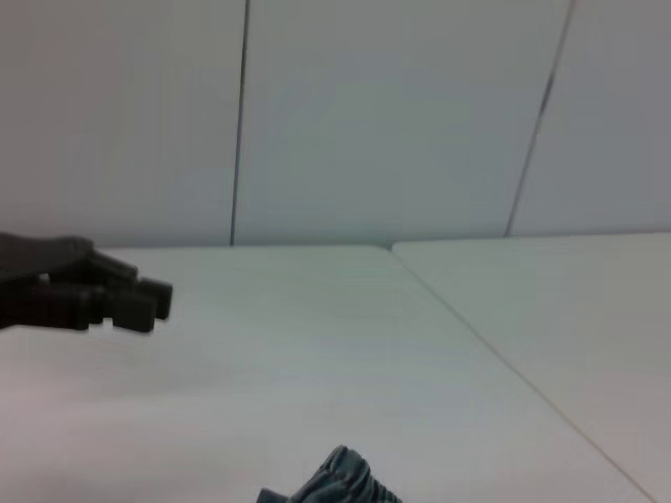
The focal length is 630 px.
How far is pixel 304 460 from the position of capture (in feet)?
1.331

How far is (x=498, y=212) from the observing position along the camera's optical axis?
0.793m

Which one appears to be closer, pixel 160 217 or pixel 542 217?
pixel 160 217

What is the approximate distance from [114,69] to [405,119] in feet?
0.965

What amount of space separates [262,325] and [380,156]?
0.247 m

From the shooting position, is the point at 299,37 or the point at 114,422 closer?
the point at 114,422

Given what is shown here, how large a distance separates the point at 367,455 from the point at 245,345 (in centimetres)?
15.2

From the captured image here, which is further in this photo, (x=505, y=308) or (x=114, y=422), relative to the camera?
(x=505, y=308)

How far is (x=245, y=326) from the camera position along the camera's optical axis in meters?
0.548

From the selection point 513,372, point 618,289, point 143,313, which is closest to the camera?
point 143,313

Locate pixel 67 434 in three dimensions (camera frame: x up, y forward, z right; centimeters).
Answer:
(-11.3, 40.1, -17.2)

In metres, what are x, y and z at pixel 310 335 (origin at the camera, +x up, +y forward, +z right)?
(-0.071, 0.547, -0.028)

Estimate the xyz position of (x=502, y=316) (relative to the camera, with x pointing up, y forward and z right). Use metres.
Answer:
(-0.063, 0.627, 0.157)

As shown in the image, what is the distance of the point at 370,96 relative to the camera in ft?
2.157

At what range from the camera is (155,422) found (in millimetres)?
421

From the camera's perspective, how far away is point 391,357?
20.96 inches

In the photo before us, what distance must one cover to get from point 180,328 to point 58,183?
0.193 metres

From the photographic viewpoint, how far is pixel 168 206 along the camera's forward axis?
64.2cm

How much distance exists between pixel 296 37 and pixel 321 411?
13.83 inches

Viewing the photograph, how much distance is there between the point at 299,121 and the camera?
2.113 ft

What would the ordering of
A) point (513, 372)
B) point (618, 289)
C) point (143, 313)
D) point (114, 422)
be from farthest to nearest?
1. point (618, 289)
2. point (513, 372)
3. point (114, 422)
4. point (143, 313)

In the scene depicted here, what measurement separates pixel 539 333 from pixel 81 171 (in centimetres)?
45.6

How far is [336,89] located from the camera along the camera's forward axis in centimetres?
64.1
